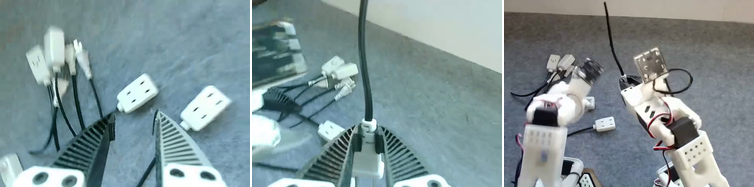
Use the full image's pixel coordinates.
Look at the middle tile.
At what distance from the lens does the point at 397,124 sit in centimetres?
32.8

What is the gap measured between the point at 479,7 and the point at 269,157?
49.8 centimetres

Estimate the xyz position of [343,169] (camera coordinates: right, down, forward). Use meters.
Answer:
(-0.018, 0.036, 0.084)

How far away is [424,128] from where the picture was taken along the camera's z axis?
0.325 meters

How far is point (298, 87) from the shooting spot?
37.0 centimetres

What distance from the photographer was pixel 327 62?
0.384 m

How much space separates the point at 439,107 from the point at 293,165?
280 millimetres

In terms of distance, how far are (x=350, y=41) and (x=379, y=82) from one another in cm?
14.9

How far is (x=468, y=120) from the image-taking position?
33.6cm

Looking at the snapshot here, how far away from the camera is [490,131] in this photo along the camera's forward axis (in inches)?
12.80

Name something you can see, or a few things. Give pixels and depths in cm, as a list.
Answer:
- pale wall (439,23): 43.3 cm
- white two-prong plug (367,157): 12.6 cm

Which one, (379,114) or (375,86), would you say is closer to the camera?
(379,114)

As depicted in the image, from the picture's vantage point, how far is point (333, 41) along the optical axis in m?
0.449

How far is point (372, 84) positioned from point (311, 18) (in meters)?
0.291

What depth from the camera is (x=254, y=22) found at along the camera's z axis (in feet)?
1.612

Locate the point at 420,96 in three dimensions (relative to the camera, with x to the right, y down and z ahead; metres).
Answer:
(0.081, 0.005, 0.366)

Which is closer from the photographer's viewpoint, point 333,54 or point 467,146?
point 467,146

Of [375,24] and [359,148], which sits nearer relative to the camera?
[359,148]
